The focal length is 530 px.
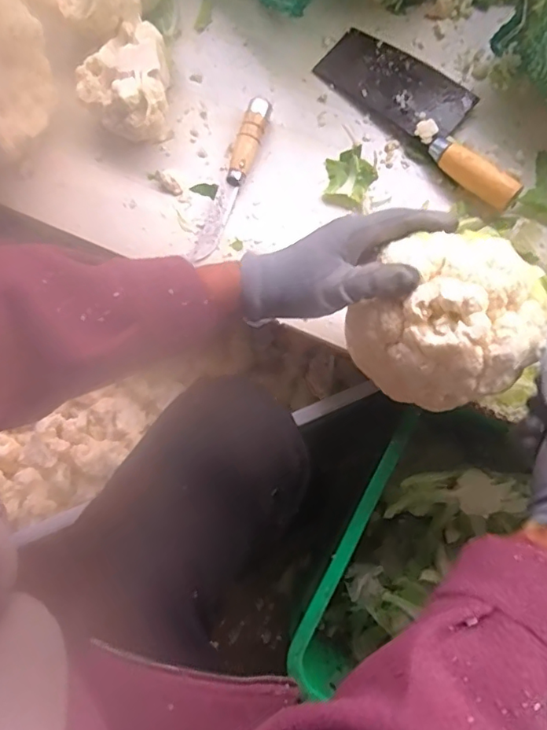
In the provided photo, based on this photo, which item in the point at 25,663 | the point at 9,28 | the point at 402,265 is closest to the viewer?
the point at 25,663

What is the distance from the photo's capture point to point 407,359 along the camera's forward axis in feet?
1.303

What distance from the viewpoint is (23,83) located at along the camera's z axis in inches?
22.12

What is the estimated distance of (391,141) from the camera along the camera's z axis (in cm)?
58.2

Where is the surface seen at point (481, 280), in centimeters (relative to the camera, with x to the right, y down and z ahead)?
(14.5, -5.9, 37.2)

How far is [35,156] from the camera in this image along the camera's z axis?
1.898 feet

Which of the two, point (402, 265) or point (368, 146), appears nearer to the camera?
point (402, 265)

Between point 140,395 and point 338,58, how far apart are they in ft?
1.514

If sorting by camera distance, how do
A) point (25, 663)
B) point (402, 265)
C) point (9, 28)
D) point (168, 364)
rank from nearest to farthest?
point (25, 663) < point (402, 265) < point (9, 28) < point (168, 364)

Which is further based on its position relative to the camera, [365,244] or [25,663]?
[365,244]

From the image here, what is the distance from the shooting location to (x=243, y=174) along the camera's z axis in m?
0.564

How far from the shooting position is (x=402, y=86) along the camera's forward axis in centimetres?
58.5

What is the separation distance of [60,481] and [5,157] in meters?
0.364

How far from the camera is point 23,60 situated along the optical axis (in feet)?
1.833

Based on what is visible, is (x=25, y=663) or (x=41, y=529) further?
(x=41, y=529)

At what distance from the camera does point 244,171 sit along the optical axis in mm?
564

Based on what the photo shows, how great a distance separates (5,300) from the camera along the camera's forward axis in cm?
32.2

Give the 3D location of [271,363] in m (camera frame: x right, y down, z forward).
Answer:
(-0.002, -0.002, 0.668)

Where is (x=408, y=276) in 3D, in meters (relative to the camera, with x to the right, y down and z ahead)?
(0.095, -0.062, 0.375)

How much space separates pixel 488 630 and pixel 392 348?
194 millimetres

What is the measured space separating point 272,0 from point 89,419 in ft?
1.650

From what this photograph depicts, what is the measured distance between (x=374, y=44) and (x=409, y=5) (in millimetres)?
63

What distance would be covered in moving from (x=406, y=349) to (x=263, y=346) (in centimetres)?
29.2
